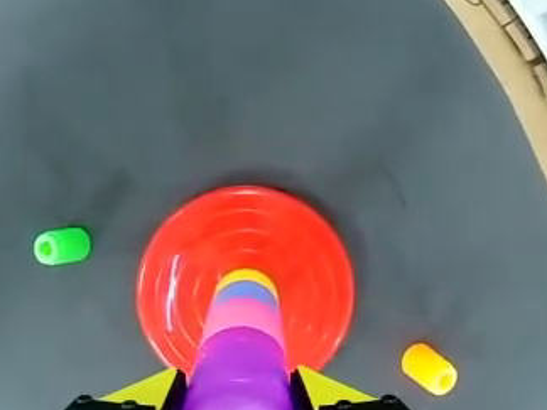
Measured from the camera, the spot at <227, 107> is 28.6 cm away.
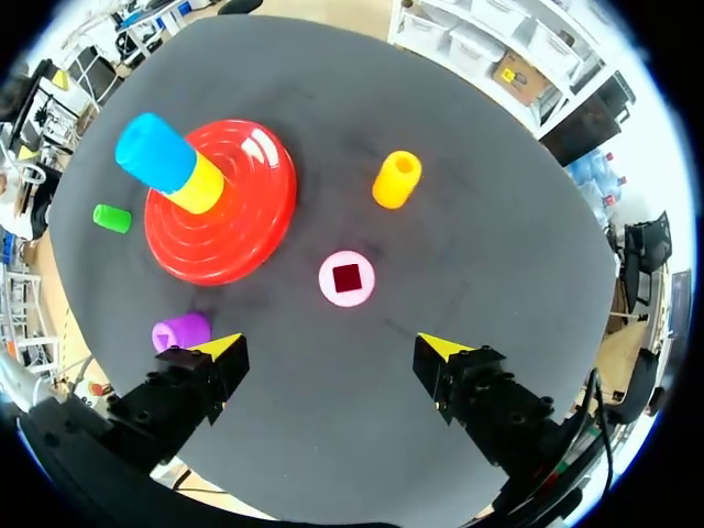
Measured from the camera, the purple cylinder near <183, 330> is 15.5 cm away.
